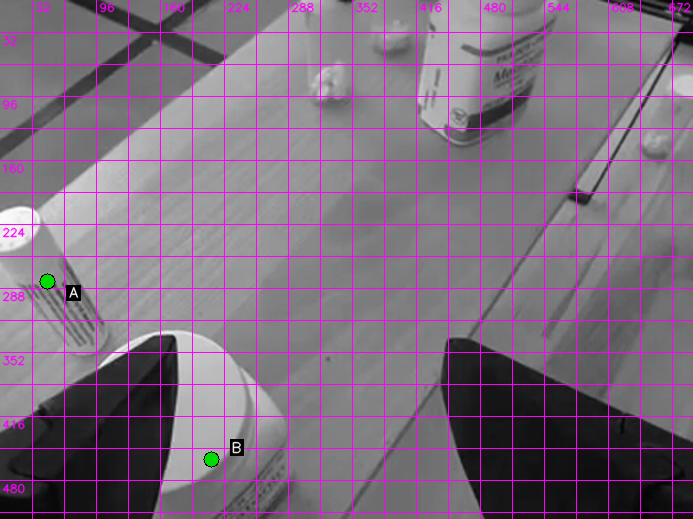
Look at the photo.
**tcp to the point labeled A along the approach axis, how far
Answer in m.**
0.085 metres

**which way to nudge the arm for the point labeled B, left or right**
left

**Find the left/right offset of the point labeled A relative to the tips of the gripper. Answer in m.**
left 0.084 metres

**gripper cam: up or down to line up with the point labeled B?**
down

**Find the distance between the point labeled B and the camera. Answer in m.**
0.125 metres

